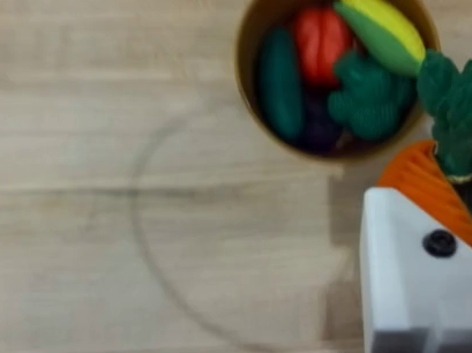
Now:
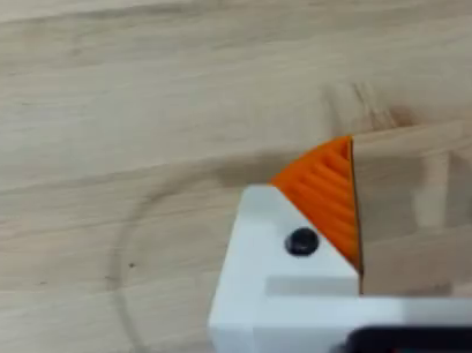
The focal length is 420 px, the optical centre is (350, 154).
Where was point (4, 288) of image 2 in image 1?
out of view
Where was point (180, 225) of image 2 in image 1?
out of view
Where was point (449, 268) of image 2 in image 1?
out of view
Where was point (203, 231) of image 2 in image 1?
out of view
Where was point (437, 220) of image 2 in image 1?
out of view
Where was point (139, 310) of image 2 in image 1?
out of view
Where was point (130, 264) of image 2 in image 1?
out of view
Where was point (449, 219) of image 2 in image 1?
out of view
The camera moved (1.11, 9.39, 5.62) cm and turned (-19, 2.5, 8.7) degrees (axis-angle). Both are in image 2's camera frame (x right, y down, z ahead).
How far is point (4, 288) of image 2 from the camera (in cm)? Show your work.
In image 1: out of view, so can't triangulate
Depth by eye ≈ 33.5 cm
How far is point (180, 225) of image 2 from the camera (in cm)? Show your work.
In image 1: out of view, so can't triangulate
Depth by eye ≈ 35.4 cm
